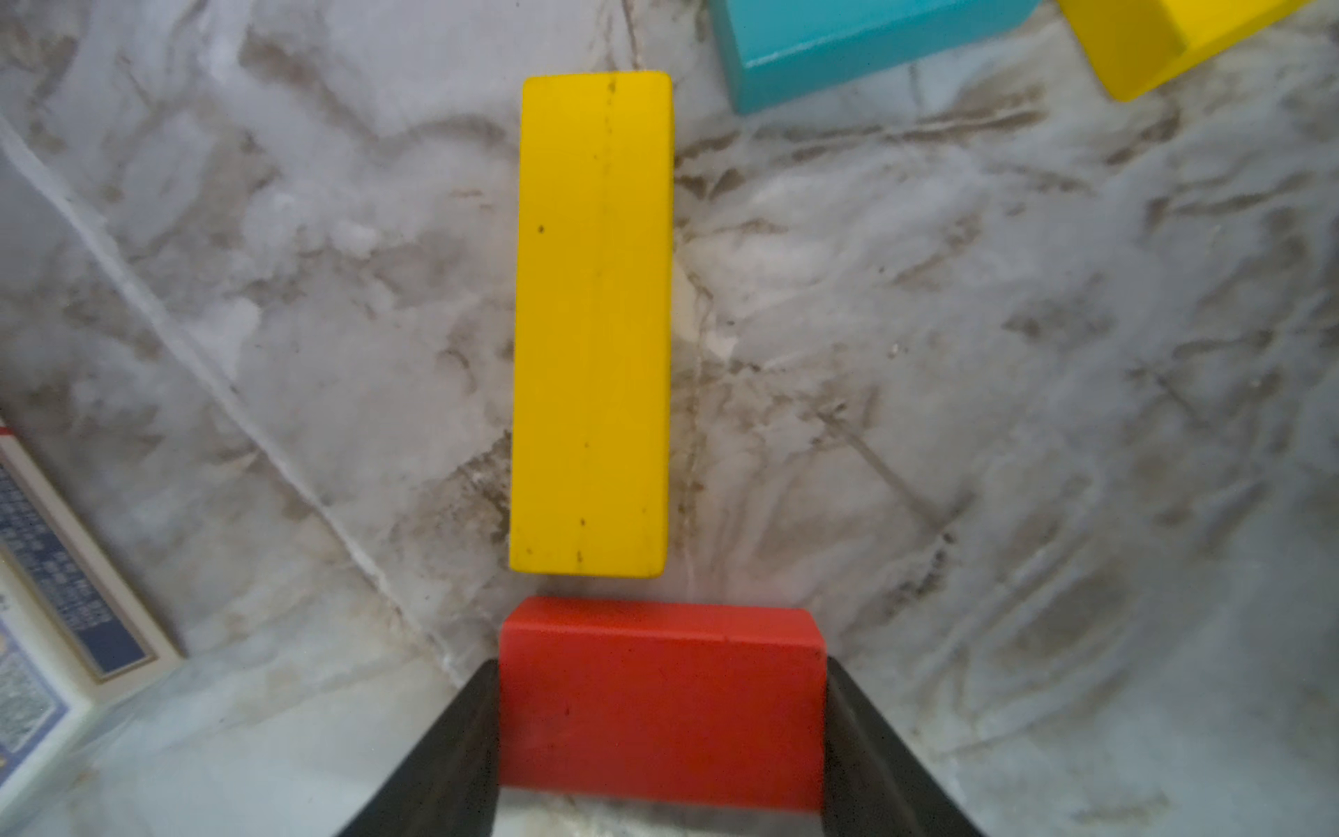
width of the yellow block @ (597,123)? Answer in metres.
0.030 m
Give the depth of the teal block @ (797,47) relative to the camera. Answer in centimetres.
Estimated at 8.7 cm.
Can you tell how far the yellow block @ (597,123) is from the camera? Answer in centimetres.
It's roughly 9.0 cm from the lens.
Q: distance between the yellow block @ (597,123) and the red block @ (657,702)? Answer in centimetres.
Estimated: 10.1 cm.
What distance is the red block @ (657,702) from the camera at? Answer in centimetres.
Depth: 8.4 cm.
